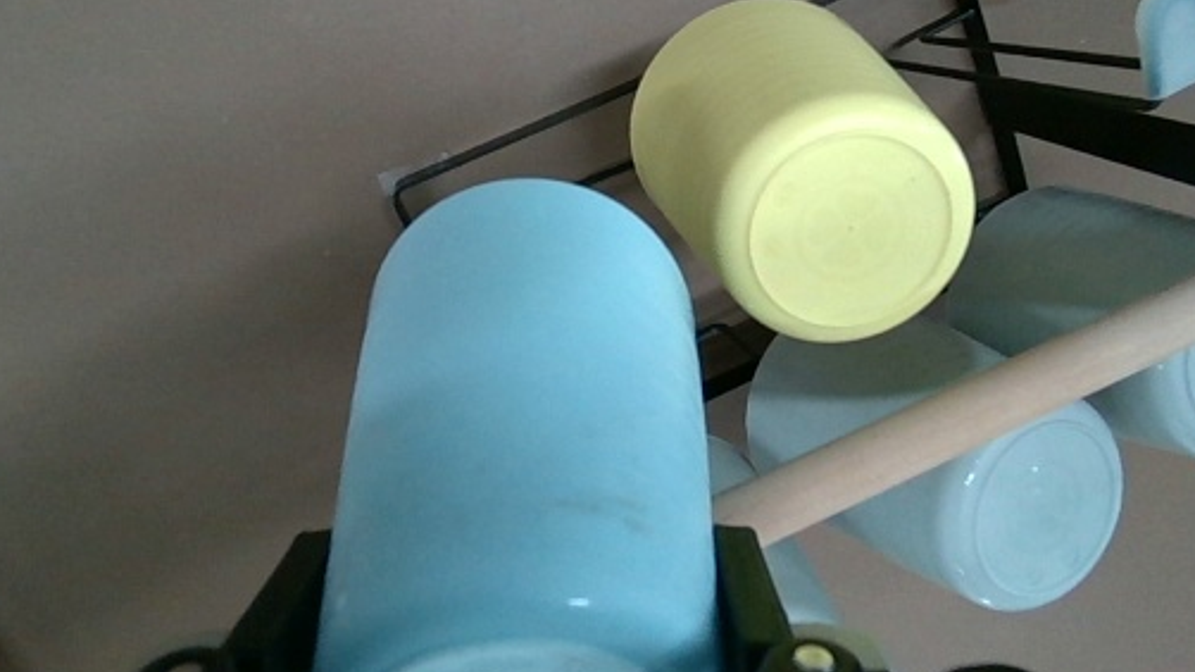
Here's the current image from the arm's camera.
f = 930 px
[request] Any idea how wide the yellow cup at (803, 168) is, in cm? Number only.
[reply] 5.9
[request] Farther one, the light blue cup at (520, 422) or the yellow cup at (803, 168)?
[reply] yellow cup
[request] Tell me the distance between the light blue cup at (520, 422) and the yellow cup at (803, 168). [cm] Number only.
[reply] 8.8
